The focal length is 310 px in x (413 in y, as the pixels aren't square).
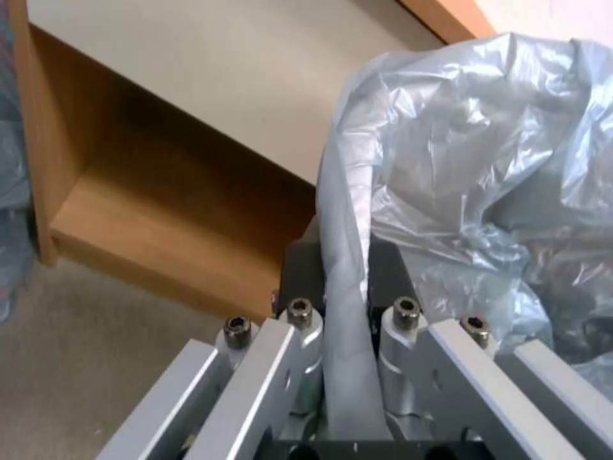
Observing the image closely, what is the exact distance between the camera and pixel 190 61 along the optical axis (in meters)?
0.252

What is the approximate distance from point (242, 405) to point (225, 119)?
24.7 centimetres

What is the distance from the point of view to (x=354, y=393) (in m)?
0.093

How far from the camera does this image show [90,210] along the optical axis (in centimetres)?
42.3

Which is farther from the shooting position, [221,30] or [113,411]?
[113,411]

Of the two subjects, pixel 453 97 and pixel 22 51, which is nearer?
pixel 453 97

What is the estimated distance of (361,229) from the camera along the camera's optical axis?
11.1cm

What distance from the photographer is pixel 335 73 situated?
0.248 metres

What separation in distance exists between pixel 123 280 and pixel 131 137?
17.7 centimetres

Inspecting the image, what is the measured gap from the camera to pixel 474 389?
0.067 metres

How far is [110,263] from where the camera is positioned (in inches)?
17.00

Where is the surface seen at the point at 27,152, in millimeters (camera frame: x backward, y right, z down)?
(-321, -290, -61)

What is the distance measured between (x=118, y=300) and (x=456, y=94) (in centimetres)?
47.8

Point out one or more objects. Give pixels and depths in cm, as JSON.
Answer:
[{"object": "bag", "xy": [347, 211], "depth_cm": 11.5}]

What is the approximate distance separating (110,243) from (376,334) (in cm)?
42.8

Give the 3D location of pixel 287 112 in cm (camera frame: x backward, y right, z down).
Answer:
(-27.4, -1.7, -7.8)

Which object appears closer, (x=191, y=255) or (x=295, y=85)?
(x=295, y=85)

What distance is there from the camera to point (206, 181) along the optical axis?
544mm
